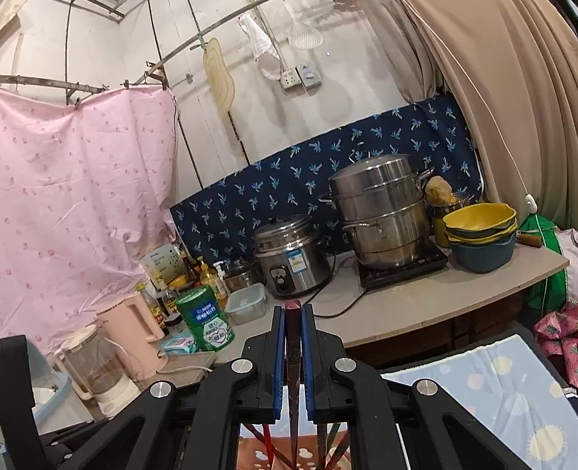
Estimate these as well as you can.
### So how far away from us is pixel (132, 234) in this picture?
~39.4 inches

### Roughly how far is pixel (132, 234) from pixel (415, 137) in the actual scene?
~49.7 inches

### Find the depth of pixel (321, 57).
~40.9 inches

